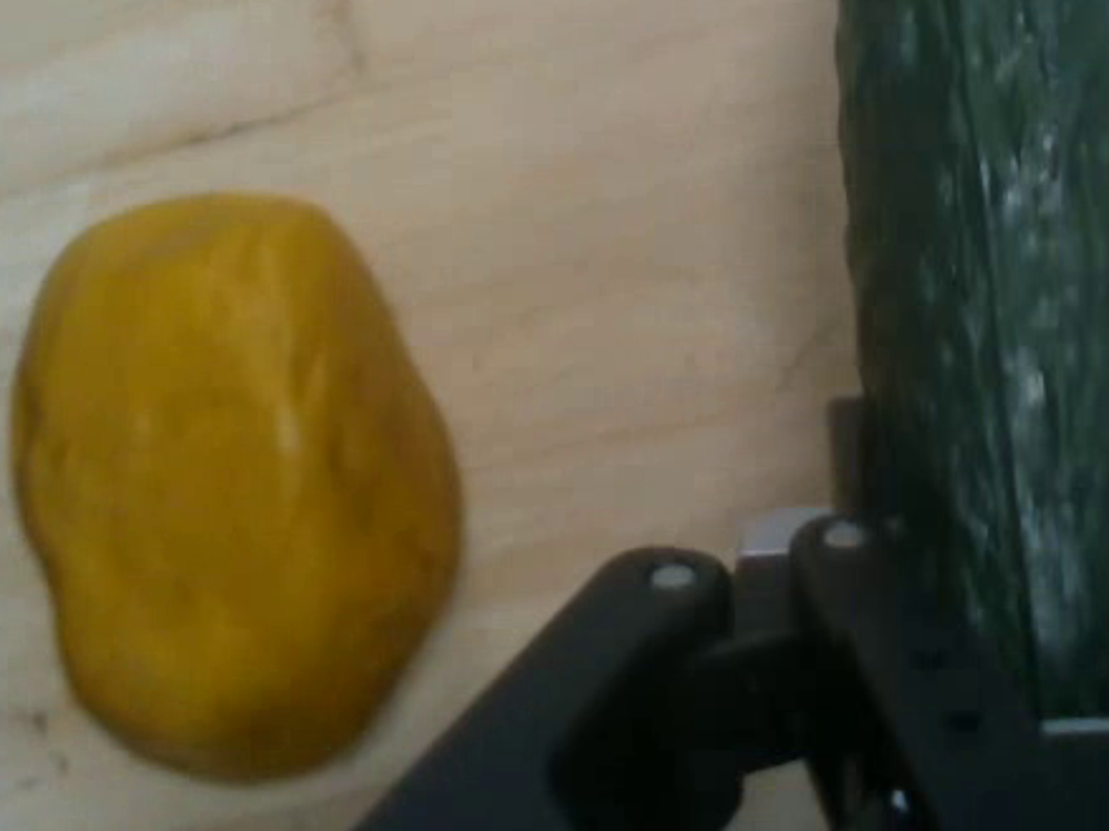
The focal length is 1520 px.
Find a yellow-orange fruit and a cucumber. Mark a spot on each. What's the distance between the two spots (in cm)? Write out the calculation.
Yellow-orange fruit: pixel (231, 478), depth ~ 22.4 cm
Cucumber: pixel (1001, 200), depth ~ 16.5 cm
Difference across the image ~ 11.0 cm
Depth difference = 22.4 - 16.5 = 5.9 cm
Straight-line distance = sqrt(difference across the image**2 + depth difference**2) = sqrt(11.0**2 + 5.9**2) = 12.5 cm
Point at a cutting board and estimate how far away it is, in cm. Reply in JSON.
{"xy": [612, 125], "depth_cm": 27.3}
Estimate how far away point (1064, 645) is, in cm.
15.4
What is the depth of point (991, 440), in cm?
16.0
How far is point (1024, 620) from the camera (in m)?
0.155
